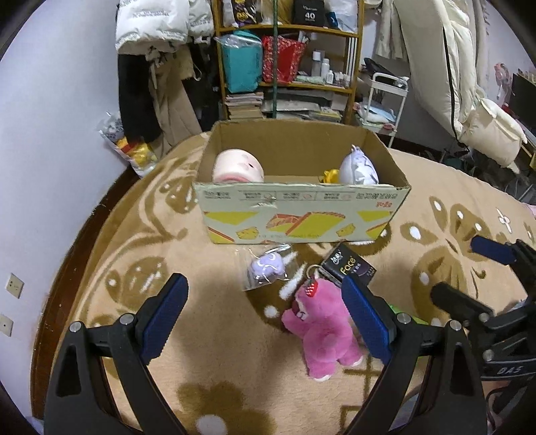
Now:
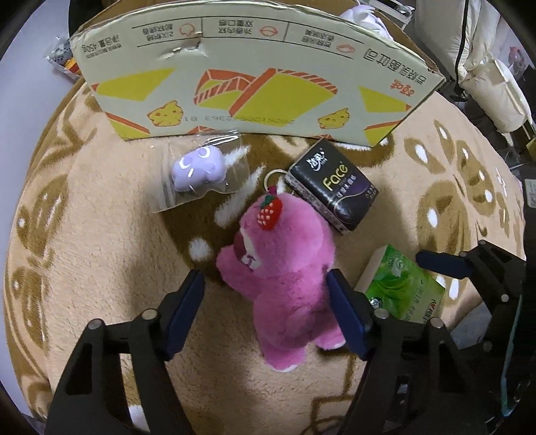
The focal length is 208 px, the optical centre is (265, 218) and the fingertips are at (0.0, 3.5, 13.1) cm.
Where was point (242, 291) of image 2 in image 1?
[296, 332]
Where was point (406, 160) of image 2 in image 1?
[401, 242]
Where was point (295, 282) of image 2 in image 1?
[326, 323]
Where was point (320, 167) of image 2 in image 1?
[338, 261]
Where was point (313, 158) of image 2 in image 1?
[334, 257]
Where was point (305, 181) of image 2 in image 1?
[330, 271]
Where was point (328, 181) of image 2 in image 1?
[343, 269]
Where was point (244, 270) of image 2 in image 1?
[298, 320]
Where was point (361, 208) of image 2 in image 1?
[365, 281]
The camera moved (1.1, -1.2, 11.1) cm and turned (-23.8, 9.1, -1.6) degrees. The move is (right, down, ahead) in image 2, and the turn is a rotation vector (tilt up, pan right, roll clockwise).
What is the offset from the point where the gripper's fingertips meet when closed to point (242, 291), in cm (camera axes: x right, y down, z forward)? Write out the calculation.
Same point in image 1: (296, 332)
Lens distortion: too large to triangulate
Depth ≈ 12.0 cm
Right of the camera ≈ -1.4 cm
Down from the camera ≈ 4.4 cm
From the fingertips = (right, down, depth) − fingertips = (-1.4, 4.4, 12.0) − (0.0, 3.5, 13.1) = (-1.4, 0.9, -1.1) cm
Is that point where the fingertips would close? yes
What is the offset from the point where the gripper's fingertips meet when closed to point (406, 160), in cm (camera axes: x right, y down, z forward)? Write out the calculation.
Same point in image 1: (401, 242)
Lens distortion: large, but it has little effect on this depth
Without the rotation = (401, 242) rotated by (23.8, -9.1, 1.6) degrees = (362, 158)
Disparity in x = 362 − 406 = -44 px
Pixels from centre = 362 − 265 = 97 px
Depth = (focal length × move right − pixels from centre × move ahead) ÷ disparity = (208 × 1.1 − 97 × 11.1) ÷ (-44) = (228.8 − 1076.7) ÷ (-44) = -847.9 ÷ (-44) = 19.3 cm
Right of the camera ≈ 16.4 cm
Down from the camera ≈ -6.8 cm
From the fingertips = (right, down, depth) − fingertips = (16.4, -6.8, 19.3) − (0.0, 3.5, 13.1) = (16.4, -10.3, 6.2) cm
Is that point where the fingertips would close? no
